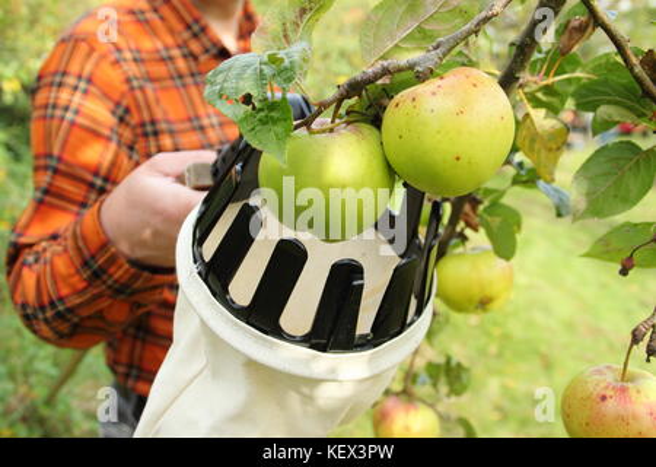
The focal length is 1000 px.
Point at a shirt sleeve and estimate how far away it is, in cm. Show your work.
Position in the image: (72, 202)
Edges: (75, 345), (77, 38)
Size in the image = √((77 - 75)² + (345 - 38)²) = 307 px
True size ≈ 31.7 cm
Depth = focal length · true size / size in the image = 1000 · 31.7 / 307 = 103.3 cm
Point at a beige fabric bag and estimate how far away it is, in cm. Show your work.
Position in the image: (258, 374)
Edges: (162, 365), (387, 386)
Size in the image = √((387 - 162)² + (386 - 365)²) = 226 px
True size ≈ 14.5 cm
Depth = focal length · true size / size in the image = 1000 · 14.5 / 226 = 64.2 cm
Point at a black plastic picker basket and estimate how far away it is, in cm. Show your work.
Position in the image: (312, 264)
Edges: (196, 224), (429, 305)
Size in the image = √((429 - 196)² + (305 - 224)²) = 247 px
True size ≈ 15.8 cm
Depth = focal length · true size / size in the image = 1000 · 15.8 / 247 = 64.0 cm
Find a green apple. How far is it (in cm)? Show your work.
Position in the image: (449, 132)
Edges: (391, 164), (508, 99)
Size in the image = √((508 - 391)² + (164 - 99)²) = 134 px
True size ≈ 7.1 cm
Depth = focal length · true size / size in the image = 1000 · 7.1 / 134 = 53.0 cm
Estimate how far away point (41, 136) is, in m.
1.062
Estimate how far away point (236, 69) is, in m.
0.522
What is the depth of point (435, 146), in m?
0.532
